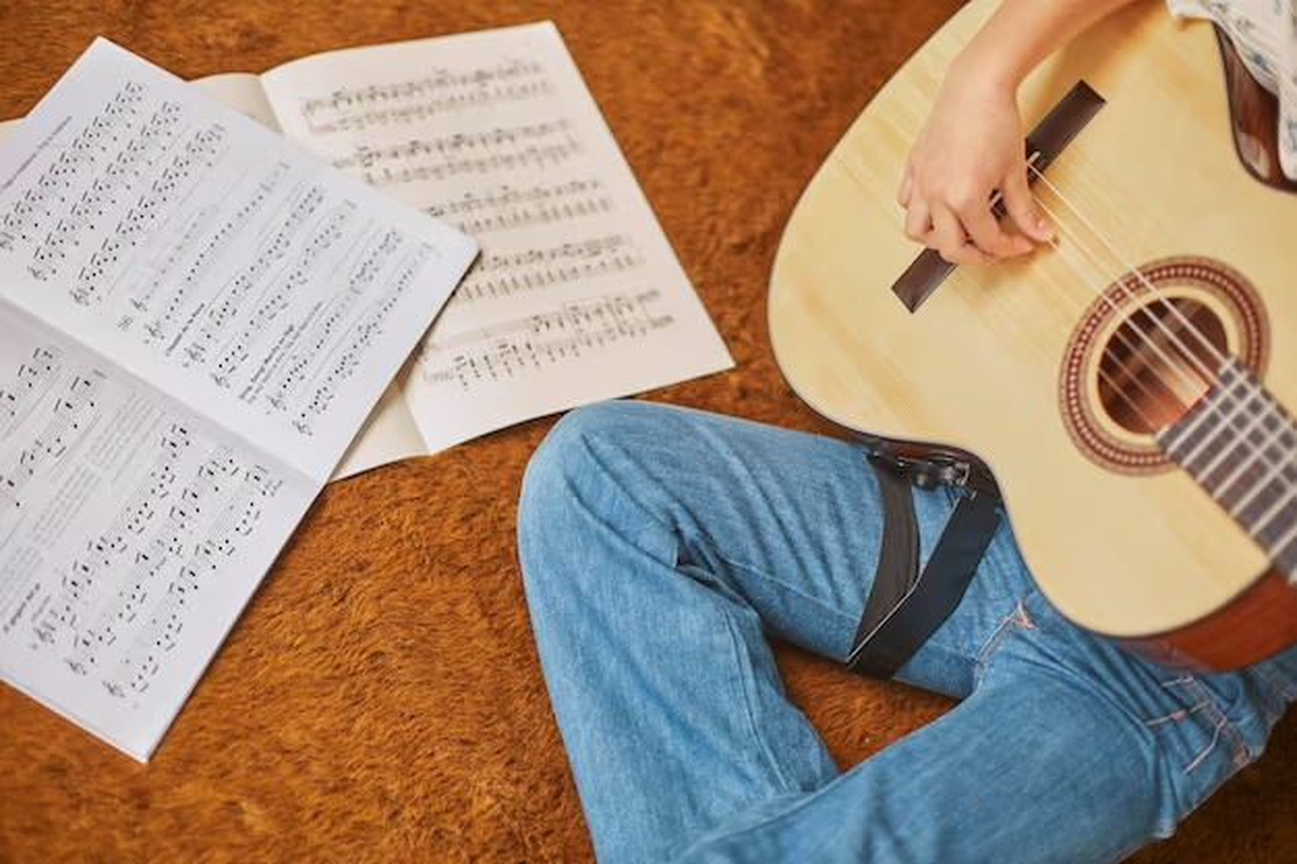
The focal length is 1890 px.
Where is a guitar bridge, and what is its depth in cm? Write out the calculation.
Pixel: (1036, 156)
Edge pixels: (902, 301), (1094, 92)
Size in pixels = √((1094 − 902)² + (301 − 92)²) = 284 px
Physical size ≈ 18.7 cm
Distance from the camera = focal length × physical size / size in pixels = 1890 × 18.7 / 284 = 124.4 cm
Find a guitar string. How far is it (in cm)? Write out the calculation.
Pixel: (1136, 274)
Edge pixels: (1028, 166), (1215, 376)
Size in pixels = √((1215 − 1028)² + (376 − 166)²) = 281 px
Physical size ≈ 17.1 cm
Distance from the camera = focal length × physical size / size in pixels = 1890 × 17.1 / 281 = 115.0 cm
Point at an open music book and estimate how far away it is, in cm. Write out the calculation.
Pixel: (525, 218)
Edge pixels: (371, 48), (616, 392)
Size in pixels = √((616 − 371)² + (392 − 48)²) = 422 px
Physical size ≈ 33.9 cm
Distance from the camera = focal length × physical size / size in pixels = 1890 × 33.9 / 422 = 151.8 cm
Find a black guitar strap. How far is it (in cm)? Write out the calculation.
Pixel: (902, 581)
Edge pixels: (873, 676), (970, 492)
Size in pixels = √((970 − 873)² + (676 − 492)²) = 208 px
Physical size ≈ 13.9 cm
Distance from the camera = focal length × physical size / size in pixels = 1890 × 13.9 / 208 = 126.3 cm
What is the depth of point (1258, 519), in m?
1.06
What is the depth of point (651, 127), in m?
1.62
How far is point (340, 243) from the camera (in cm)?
143.4
